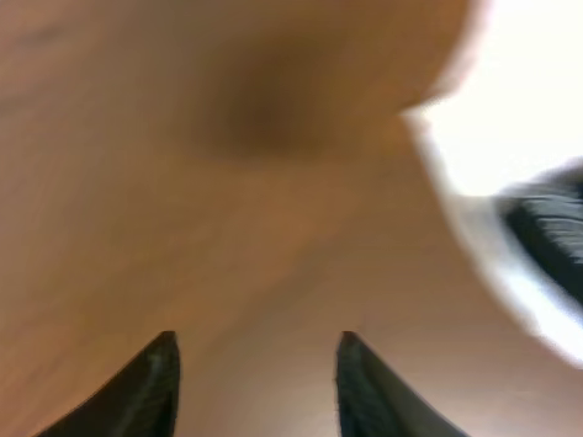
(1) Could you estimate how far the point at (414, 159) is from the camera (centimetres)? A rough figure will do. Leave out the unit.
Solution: 24
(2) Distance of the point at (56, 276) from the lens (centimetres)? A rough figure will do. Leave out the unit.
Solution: 28
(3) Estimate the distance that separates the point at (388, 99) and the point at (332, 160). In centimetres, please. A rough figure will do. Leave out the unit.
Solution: 5
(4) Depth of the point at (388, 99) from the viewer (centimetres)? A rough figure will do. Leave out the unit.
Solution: 25
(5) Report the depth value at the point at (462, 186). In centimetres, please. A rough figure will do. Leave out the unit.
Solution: 23
